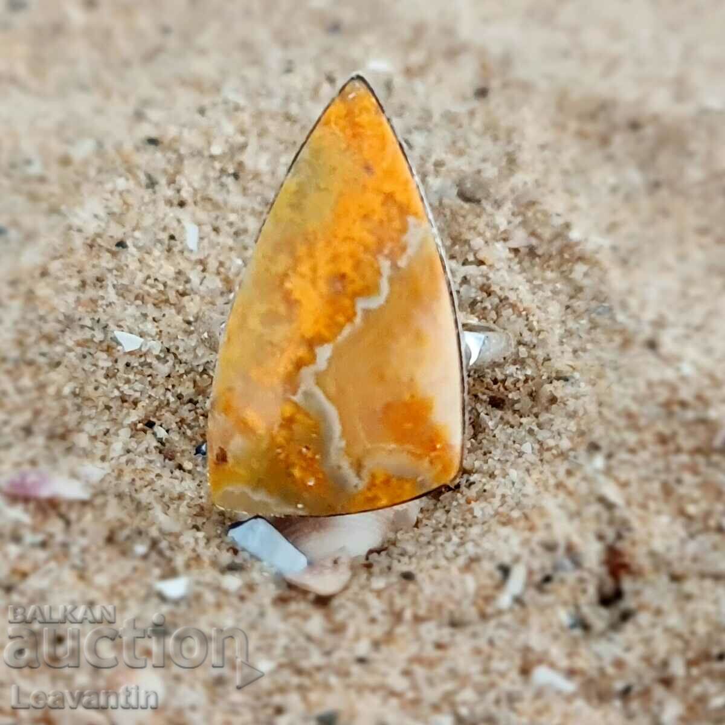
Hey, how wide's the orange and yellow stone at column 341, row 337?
1.6 cm
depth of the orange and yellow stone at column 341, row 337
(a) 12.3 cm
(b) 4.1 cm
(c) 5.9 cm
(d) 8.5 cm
d
